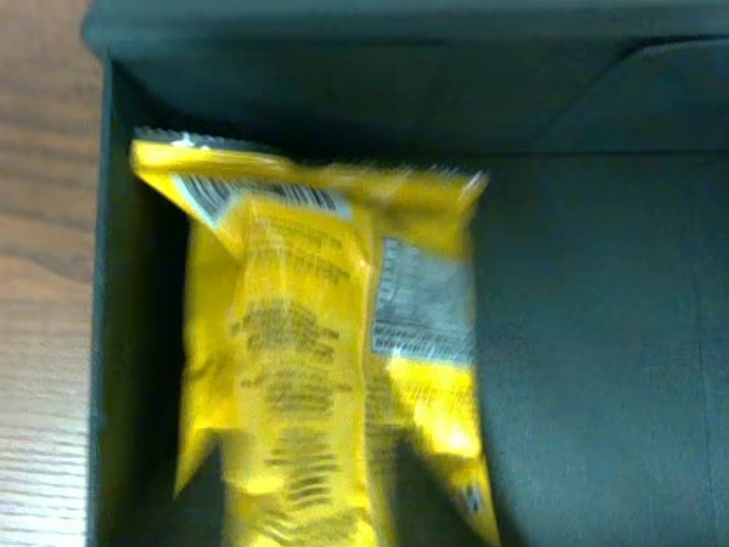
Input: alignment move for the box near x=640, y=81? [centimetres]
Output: 8.4 cm to the right and 5.4 cm up to line up with the box.
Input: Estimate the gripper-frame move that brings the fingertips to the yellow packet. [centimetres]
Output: The move is 0.2 cm to the left, 2.2 cm up and 5.5 cm forward.
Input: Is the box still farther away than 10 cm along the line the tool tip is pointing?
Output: no
